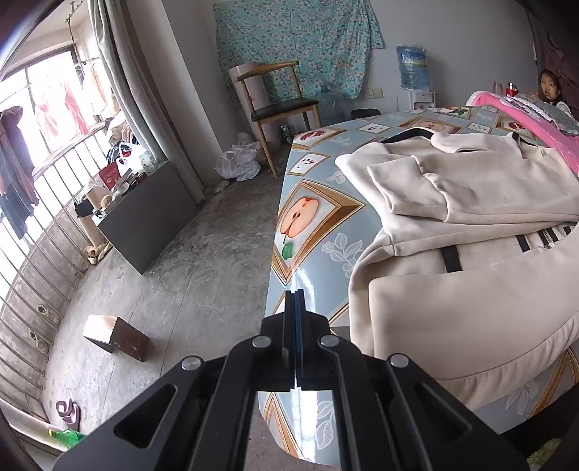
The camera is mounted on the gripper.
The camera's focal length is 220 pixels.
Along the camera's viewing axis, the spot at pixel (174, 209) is 109cm out.
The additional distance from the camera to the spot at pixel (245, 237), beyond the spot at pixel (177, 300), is 15cm.
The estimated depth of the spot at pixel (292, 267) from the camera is 22cm.
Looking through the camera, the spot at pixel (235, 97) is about 136cm away.
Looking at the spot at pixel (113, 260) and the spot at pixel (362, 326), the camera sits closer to the spot at pixel (362, 326).
